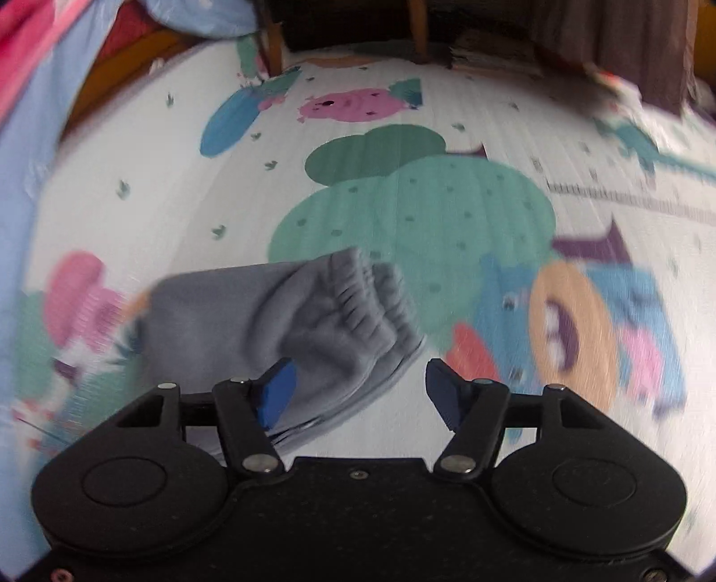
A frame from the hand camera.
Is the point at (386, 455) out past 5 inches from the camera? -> Yep.
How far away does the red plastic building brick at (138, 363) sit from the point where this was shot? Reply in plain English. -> I'd need a view that shows the red plastic building brick, and this one doesn't.
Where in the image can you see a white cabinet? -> I don't see a white cabinet.
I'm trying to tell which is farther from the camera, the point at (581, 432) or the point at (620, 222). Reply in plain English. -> The point at (620, 222) lies farther out.
